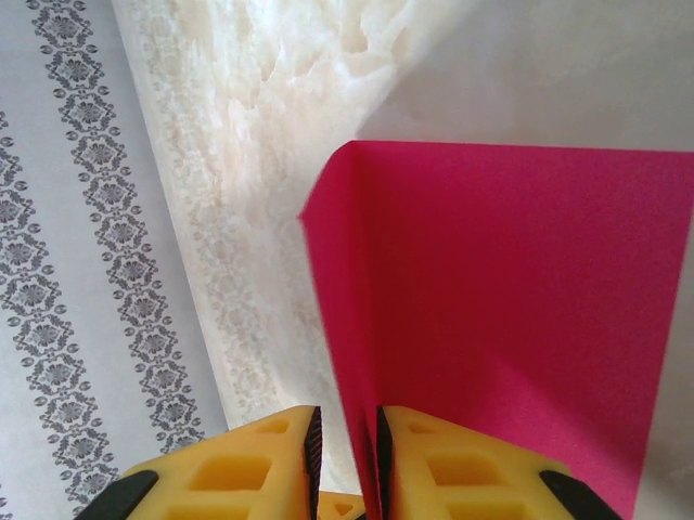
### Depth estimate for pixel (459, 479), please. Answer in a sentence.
In this image, the depth of pixel (459, 479) is roughly 0.072 m.

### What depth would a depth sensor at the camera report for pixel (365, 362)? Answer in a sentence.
Looking through the camera, pixel (365, 362) is about 0.154 m away.

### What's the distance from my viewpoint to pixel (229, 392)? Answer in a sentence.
The scene depth at pixel (229, 392) is 0.563 m.

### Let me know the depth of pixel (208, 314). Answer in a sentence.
Pixel (208, 314) appears at a camera distance of 0.537 m.

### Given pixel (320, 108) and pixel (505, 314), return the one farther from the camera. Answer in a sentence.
Between pixel (320, 108) and pixel (505, 314), the greater distance from the camera belongs to pixel (320, 108).

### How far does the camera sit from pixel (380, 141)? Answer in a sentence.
Seen from the camera, pixel (380, 141) lies at a depth of 0.124 m.

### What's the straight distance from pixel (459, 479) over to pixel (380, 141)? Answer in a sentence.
In the real scene, pixel (459, 479) and pixel (380, 141) are separated by 0.089 m, point to point.

